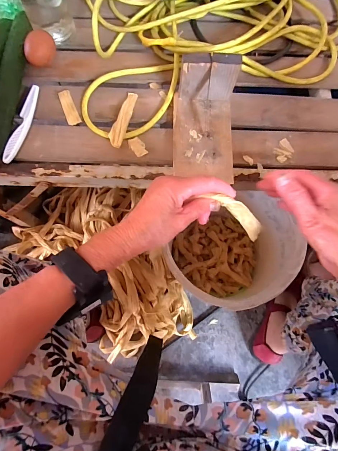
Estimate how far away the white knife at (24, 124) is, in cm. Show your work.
Edges: (39, 86), (5, 164)
Physical size across the line of sight ~ 12.9 cm
Size in the image = sqrt((39 - 5)**2 + (164 - 86)**2) = 85 px
Focal length ~ 270 px
Distance = focal length * physical size / size in the image = 270 * 12.9 / 85 = 41.0 cm
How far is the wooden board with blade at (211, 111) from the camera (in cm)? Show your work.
Edges: (207, 53), (199, 175)
Physical size across the line of sight ~ 17.1 cm
Size in the image = sqrt((207 - 199)**2 + (175 - 53)**2) = 122 px
Distance = focal length * physical size / size in the image = 270 * 17.1 / 122 = 37.8 cm
